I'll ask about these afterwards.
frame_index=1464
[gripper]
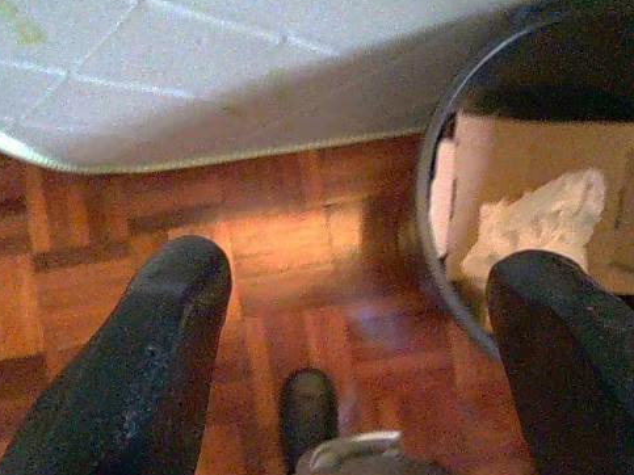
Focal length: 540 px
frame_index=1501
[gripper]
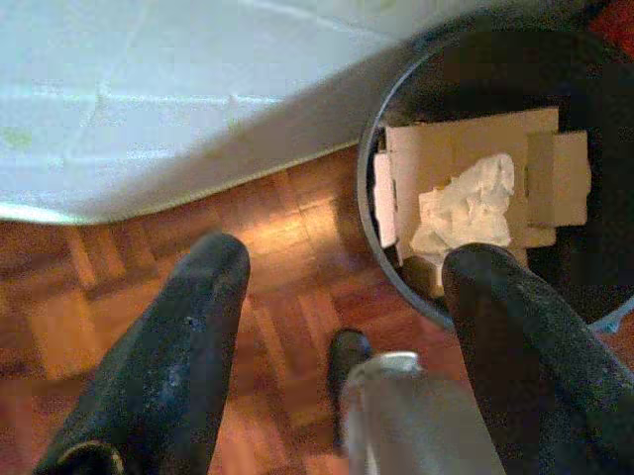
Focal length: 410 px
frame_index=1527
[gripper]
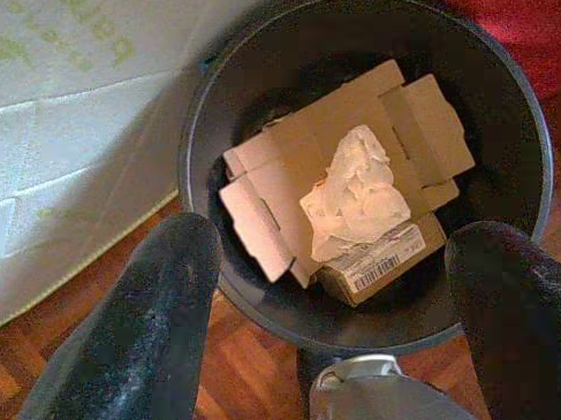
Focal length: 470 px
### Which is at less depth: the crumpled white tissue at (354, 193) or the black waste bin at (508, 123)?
The black waste bin

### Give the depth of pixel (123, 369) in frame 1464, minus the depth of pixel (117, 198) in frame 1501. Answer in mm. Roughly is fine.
-417 millimetres

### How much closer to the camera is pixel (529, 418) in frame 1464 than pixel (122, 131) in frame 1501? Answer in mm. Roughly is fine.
228 millimetres

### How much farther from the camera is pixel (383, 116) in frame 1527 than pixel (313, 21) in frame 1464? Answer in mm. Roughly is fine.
112 millimetres

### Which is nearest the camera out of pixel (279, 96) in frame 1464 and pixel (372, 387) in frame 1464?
Pixel (279, 96) in frame 1464

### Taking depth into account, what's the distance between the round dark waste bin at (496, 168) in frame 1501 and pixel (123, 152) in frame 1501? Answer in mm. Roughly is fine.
Around 399 millimetres

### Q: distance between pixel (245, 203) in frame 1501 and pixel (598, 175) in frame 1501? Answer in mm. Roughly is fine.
Around 463 millimetres

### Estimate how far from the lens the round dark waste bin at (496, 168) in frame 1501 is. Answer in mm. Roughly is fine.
Around 464 millimetres

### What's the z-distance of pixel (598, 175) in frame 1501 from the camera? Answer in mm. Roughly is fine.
Around 422 millimetres

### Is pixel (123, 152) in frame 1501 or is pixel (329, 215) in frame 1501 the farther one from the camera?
Pixel (329, 215) in frame 1501

